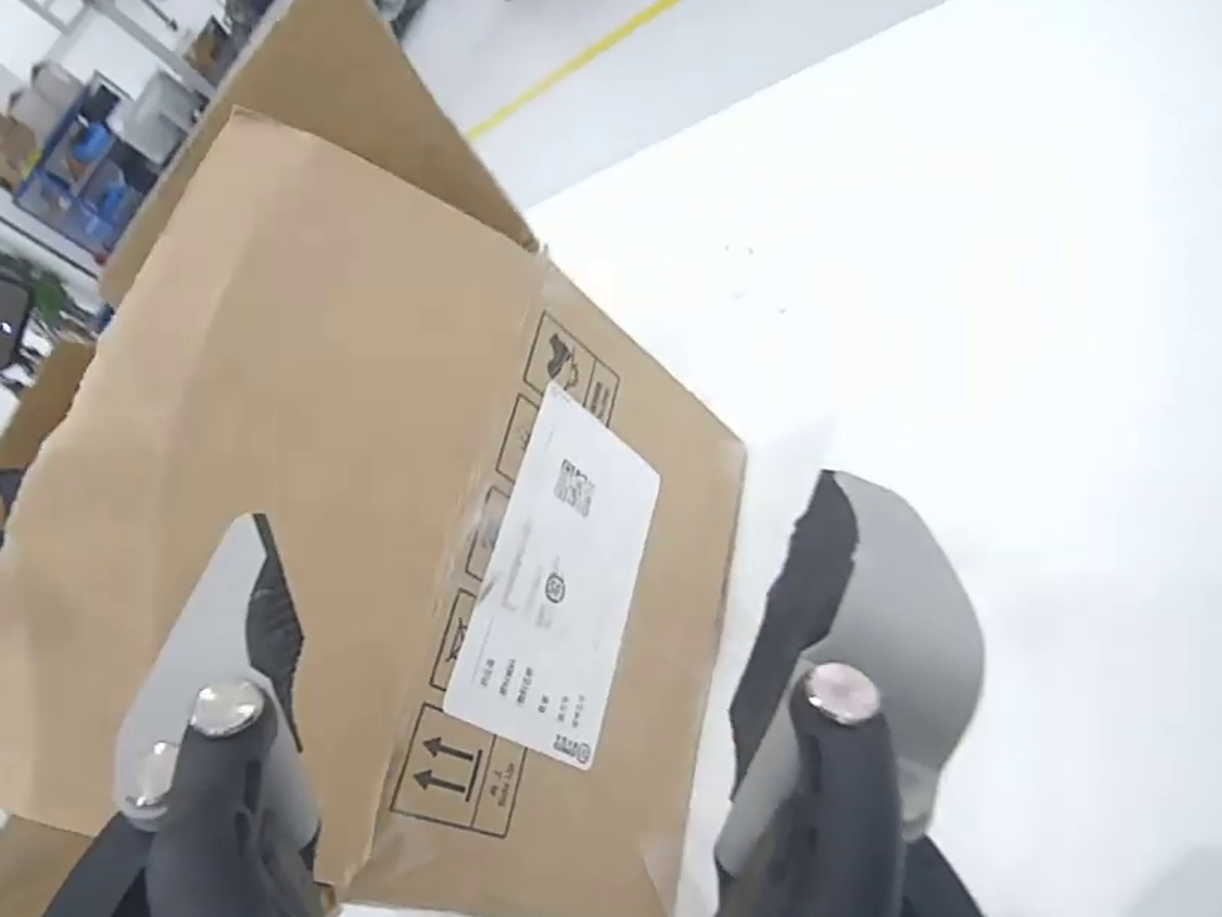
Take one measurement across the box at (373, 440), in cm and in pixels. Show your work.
True size ≈ 27.1 cm
Edges: (84, 367), (732, 531)
Size in the image = √((732 − 84)² + (531 − 367)²) = 668 px
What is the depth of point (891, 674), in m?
0.079
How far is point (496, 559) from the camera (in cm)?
25.8
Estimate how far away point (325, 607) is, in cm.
22.0
